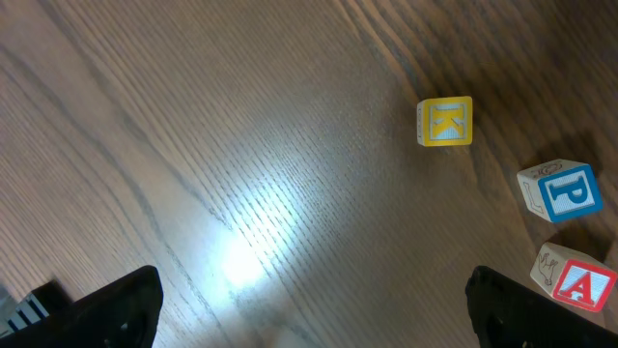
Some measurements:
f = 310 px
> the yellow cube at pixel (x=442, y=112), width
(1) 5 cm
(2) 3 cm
2
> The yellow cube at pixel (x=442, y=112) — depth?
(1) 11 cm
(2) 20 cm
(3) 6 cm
2
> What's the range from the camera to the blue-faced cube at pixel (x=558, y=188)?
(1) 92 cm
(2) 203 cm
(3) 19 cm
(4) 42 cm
3
